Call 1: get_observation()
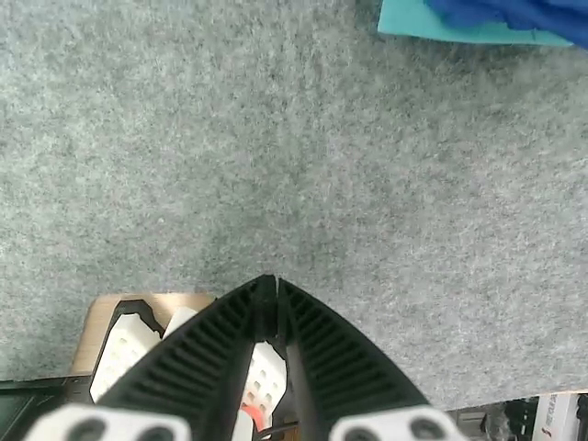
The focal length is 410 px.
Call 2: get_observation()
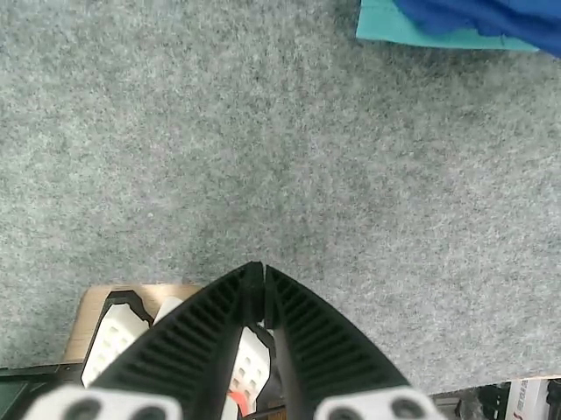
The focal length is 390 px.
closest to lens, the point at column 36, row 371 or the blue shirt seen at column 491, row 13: blue shirt seen at column 491, row 13
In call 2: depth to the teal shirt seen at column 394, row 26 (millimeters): 149
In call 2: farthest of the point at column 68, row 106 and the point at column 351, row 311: point at column 351, row 311
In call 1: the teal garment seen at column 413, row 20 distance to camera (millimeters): 148
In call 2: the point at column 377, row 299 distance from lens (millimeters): 228
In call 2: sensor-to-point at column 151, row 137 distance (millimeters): 193
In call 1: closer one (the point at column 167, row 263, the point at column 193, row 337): point at column 193, row 337
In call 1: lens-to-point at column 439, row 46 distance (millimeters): 177
